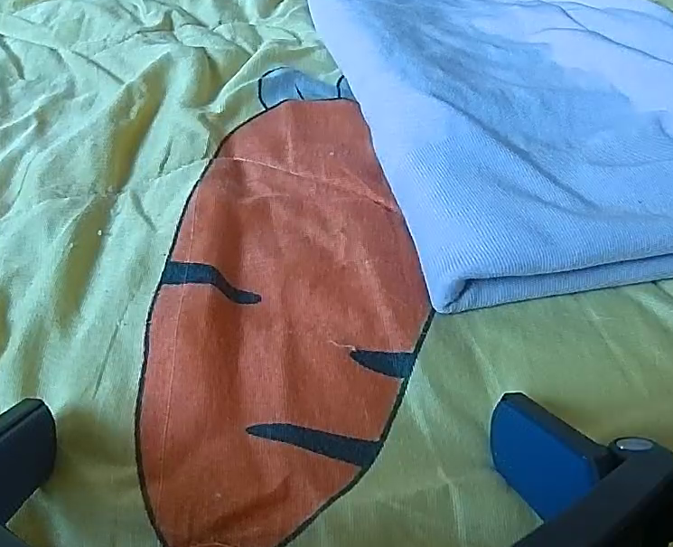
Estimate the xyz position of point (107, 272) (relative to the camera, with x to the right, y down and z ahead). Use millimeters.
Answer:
(-64, 0, 183)

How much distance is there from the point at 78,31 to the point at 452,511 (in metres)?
0.308

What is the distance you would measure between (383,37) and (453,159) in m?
0.084

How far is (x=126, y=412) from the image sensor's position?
150 mm

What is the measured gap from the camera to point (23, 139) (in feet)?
0.792

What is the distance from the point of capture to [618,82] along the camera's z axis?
24.7 cm

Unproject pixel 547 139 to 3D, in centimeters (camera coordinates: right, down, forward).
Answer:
(7.4, -4.6, 22.5)

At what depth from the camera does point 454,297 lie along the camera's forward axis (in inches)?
7.11

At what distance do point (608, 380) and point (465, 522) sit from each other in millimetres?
58

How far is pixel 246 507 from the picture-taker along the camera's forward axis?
135 millimetres

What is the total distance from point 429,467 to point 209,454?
4.9 cm

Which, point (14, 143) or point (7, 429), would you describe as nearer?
point (7, 429)

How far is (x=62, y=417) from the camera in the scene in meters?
0.146

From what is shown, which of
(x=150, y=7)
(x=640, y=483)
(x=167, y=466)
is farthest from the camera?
(x=150, y=7)

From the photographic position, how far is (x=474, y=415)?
156 mm

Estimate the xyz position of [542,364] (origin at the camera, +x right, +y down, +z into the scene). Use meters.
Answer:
(0.053, 0.024, 0.168)

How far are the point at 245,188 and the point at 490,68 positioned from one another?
113mm

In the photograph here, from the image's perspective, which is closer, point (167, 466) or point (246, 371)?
point (167, 466)

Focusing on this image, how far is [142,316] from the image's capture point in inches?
6.78

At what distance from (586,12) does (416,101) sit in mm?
133

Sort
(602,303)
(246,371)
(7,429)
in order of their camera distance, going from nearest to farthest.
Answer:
(7,429), (246,371), (602,303)

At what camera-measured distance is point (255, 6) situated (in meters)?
0.360

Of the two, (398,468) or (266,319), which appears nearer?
(398,468)
